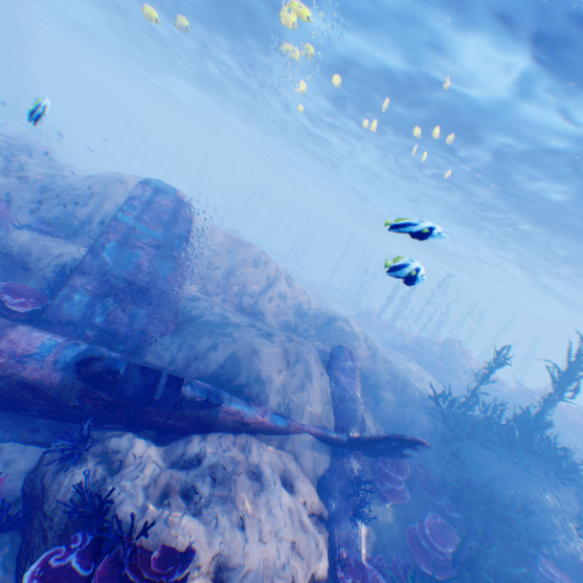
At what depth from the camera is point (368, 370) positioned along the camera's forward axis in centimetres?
1076

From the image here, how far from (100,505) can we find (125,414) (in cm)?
183

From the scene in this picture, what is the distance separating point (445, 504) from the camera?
8.35m

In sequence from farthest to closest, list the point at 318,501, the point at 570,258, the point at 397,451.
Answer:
1. the point at 570,258
2. the point at 397,451
3. the point at 318,501

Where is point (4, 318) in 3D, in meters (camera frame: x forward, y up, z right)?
(5.42, -0.47, -5.02)

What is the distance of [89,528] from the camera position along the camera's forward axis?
350cm

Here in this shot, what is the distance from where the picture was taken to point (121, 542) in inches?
140

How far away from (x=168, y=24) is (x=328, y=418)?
2741 centimetres

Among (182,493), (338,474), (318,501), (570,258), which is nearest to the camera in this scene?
(182,493)

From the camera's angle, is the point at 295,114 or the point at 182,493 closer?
the point at 182,493

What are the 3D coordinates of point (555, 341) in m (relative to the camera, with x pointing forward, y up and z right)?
(74.85, -12.24, 65.20)

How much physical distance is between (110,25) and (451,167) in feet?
108

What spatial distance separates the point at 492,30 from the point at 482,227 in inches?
777

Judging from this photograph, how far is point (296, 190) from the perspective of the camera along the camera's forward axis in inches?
2719

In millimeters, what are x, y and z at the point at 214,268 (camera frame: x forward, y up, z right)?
(11273, 849, -2806)

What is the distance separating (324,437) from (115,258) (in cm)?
678

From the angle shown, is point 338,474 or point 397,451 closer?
point 338,474

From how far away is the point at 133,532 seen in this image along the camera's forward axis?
359cm

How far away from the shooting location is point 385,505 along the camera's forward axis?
7.72 metres

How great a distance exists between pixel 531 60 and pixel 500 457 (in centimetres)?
1230

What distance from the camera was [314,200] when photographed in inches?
2671

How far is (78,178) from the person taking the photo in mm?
12220

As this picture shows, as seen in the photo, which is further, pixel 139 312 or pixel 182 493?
pixel 139 312
